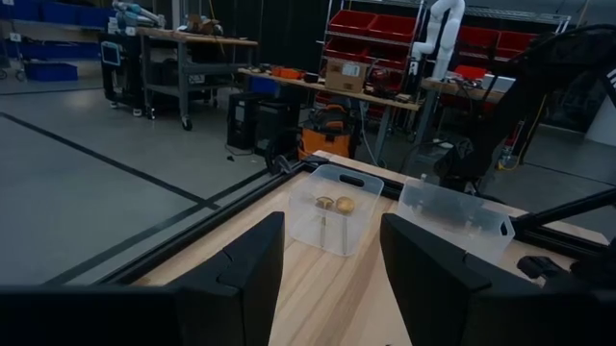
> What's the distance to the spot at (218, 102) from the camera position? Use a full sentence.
The spot at (218, 102) is at a depth of 4.77 m.
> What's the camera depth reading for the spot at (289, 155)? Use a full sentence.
The picture puts the spot at (289, 155) at a depth of 3.10 m.
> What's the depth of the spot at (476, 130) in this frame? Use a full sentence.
The z-distance from the camera to the spot at (476, 130) is 0.60 m.
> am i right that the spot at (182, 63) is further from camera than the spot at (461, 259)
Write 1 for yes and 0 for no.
1
